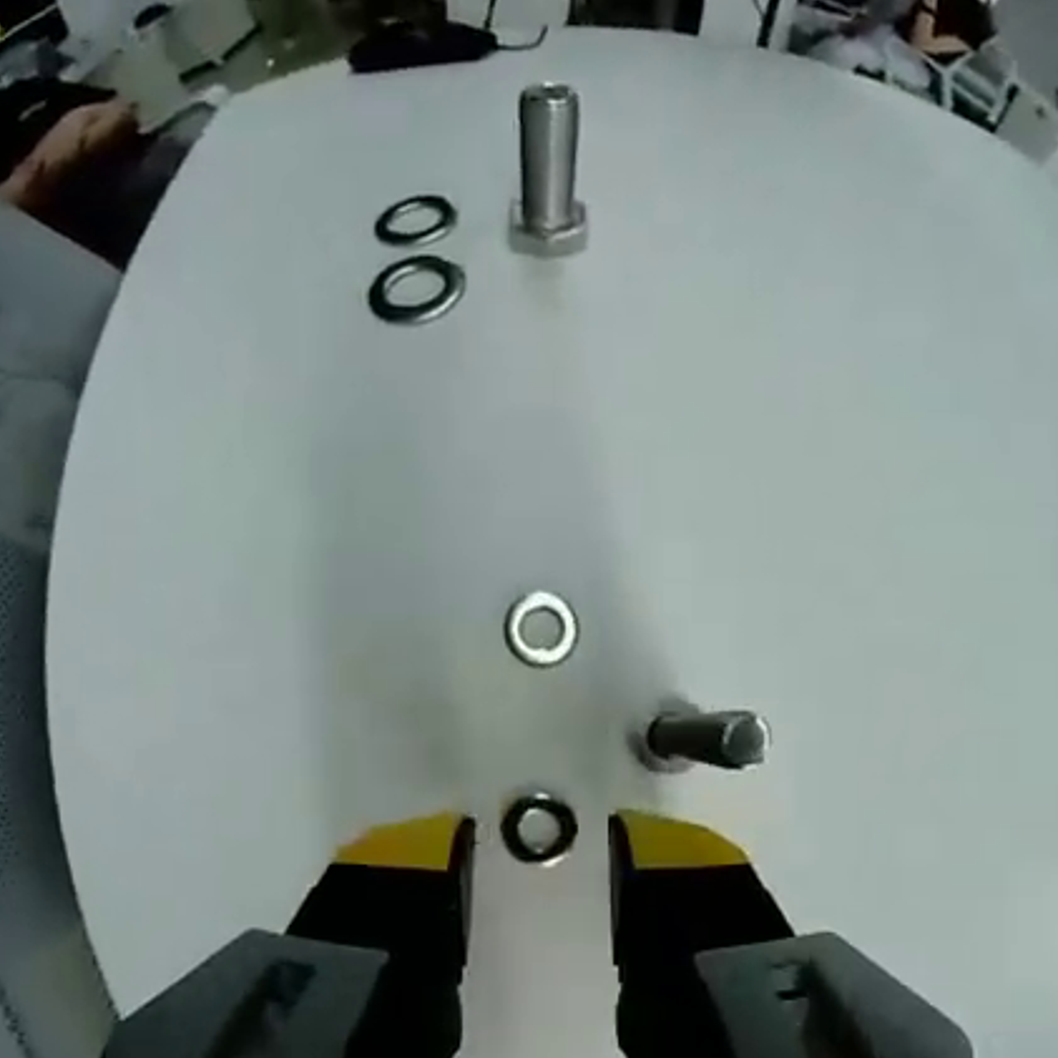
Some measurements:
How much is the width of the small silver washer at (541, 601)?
1.9cm.
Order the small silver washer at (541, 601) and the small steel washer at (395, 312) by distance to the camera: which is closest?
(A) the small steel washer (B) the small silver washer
B
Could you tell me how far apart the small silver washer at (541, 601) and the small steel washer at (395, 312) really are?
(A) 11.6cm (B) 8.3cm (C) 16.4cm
A
